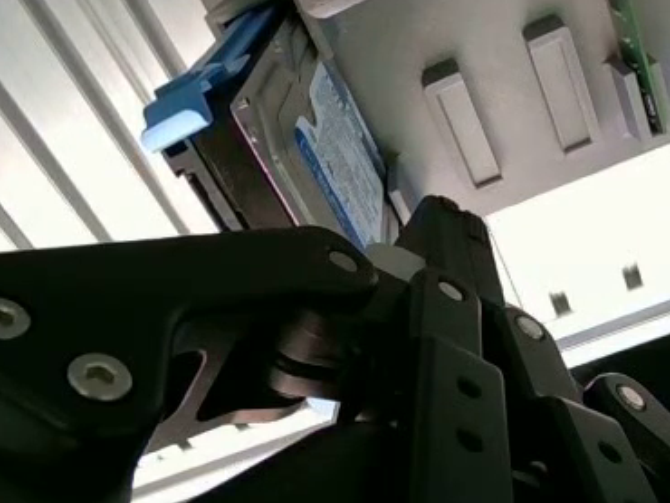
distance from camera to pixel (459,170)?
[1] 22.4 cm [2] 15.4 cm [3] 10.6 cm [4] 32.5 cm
[4] 32.5 cm
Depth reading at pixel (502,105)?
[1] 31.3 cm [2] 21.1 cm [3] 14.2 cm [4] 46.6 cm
[1] 31.3 cm
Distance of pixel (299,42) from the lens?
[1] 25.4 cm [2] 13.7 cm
[1] 25.4 cm
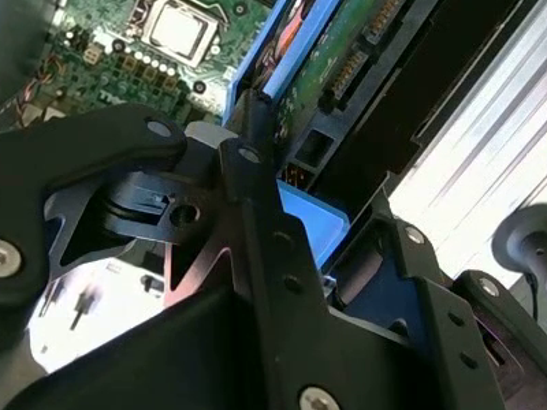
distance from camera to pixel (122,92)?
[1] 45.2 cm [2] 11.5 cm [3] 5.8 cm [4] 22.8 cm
[1] 45.2 cm
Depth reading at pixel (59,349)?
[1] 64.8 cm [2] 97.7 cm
[1] 64.8 cm
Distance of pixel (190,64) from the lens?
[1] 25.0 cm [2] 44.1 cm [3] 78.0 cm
[2] 44.1 cm
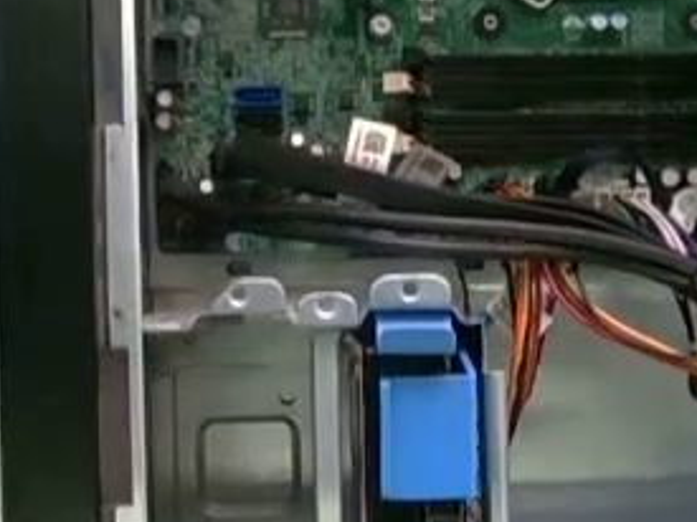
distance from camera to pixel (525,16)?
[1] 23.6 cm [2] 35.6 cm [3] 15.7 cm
[2] 35.6 cm
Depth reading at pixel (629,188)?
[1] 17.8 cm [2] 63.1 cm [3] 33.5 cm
[3] 33.5 cm
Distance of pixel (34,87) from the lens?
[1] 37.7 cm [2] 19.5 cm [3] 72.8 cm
[2] 19.5 cm
